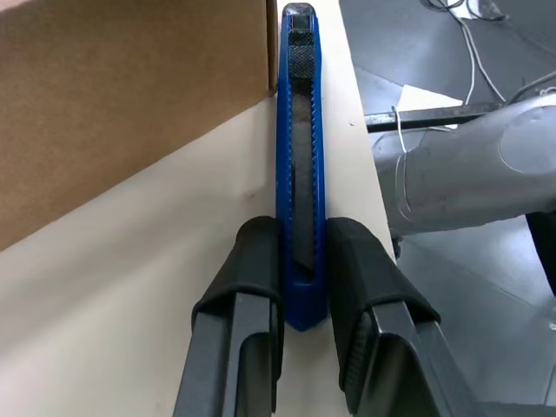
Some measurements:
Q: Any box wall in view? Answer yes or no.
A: Yes.
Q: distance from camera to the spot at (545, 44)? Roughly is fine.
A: About 1.02 metres.
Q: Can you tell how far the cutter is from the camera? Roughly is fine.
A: About 0.11 metres.
